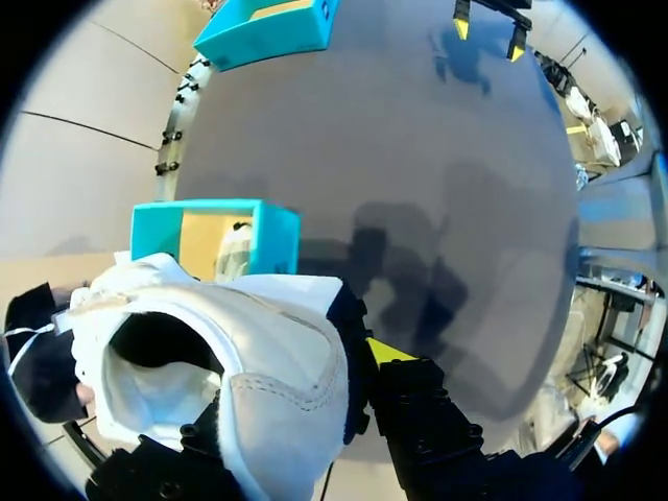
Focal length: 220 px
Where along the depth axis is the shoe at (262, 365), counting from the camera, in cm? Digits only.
5.8
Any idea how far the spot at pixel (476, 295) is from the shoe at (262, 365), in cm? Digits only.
38.5
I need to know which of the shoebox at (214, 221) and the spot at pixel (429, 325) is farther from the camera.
shoebox at (214, 221)
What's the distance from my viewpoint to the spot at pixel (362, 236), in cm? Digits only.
35.4
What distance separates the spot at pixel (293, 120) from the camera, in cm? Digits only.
36.2
